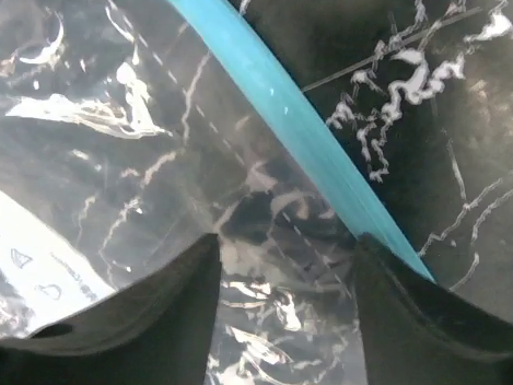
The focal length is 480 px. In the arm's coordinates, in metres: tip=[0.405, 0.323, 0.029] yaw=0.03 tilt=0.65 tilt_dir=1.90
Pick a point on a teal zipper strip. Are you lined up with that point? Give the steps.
Teal zipper strip: pixel (244, 56)
Going straight down, the gripper lands at: (290, 234)
Gap right in the image: about -0.013 m
Gap up in the image: about 0.056 m
Image right, in the arm's axes = (cos(yaw), sin(yaw)) = (cos(0.03), sin(0.03)) = (1.000, 0.030)
Image up, in the arm's axes = (-sin(yaw), cos(yaw)) = (-0.030, 1.000)
Move = gap right * image right + gap up * image up = -0.013 * (1.000, 0.030) + 0.056 * (-0.030, 1.000) = (-0.015, 0.056) m
Goal = tip + move = (0.405, 0.323) + (-0.015, 0.056) = (0.390, 0.379) m
Length of the move = sqrt((-0.015)^2 + 0.056^2) = 0.058 m
Lined up (within 0.02 m)? 0.058 >= 0.02, so no
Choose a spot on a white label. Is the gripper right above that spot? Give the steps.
White label: pixel (47, 270)
Going straight down, the gripper lands at: (290, 234)
Gap right in the image: about -0.097 m
Gap up in the image: about -0.023 m
Image right, in the arm's axes = (cos(yaw), sin(yaw)) = (cos(0.03), sin(0.03)) = (1.000, 0.030)
Image up, in the arm's axes = (-sin(yaw), cos(yaw)) = (-0.030, 1.000)
Move = gap right * image right + gap up * image up = -0.097 * (1.000, 0.030) + (-0.023) * (-0.030, 1.000) = (-0.096, -0.026) m
Goal = tip + move = (0.405, 0.323) + (-0.096, -0.026) = (0.309, 0.297) m
Length of the move = sqrt((-0.096)^2 + (-0.026)^2) = 0.099 m
Lined up (within 0.02 m)? 0.099 >= 0.02, so no
